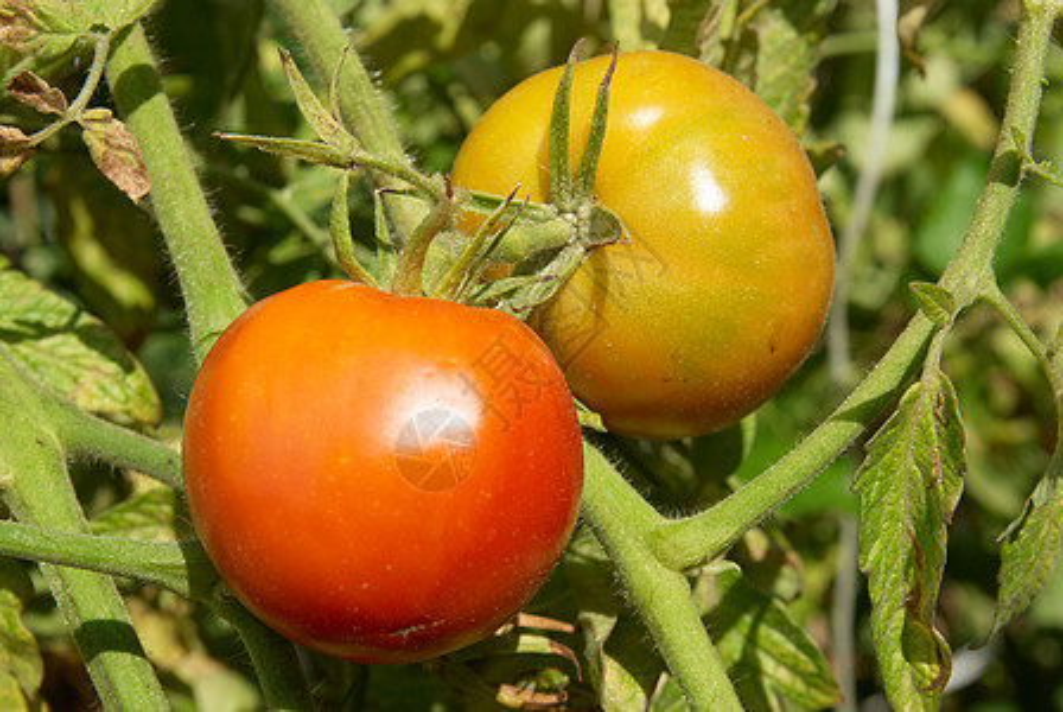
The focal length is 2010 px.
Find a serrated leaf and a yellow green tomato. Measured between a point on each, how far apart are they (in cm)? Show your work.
Serrated leaf: pixel (115, 153), depth ~ 37.5 cm
Yellow green tomato: pixel (682, 248), depth ~ 38.2 cm
Gap in the image plane ~ 10.7 cm
Depth gap = 38.2 - 37.5 = 0.7 cm
Distance = sqrt(gap in the image plane**2 + depth gap**2) = sqrt(10.7**2 + 0.7**2) = 10.7 cm
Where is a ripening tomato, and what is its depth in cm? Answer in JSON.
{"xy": [383, 471], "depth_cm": 32.3}
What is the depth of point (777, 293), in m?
0.388
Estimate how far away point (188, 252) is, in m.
0.401
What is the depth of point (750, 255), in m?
0.384
